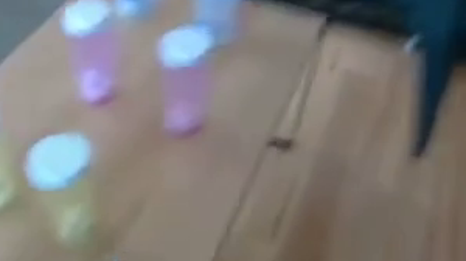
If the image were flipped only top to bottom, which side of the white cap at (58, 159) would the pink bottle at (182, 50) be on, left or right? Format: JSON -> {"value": "right"}
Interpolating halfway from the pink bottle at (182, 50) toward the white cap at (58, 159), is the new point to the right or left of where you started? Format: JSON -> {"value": "left"}
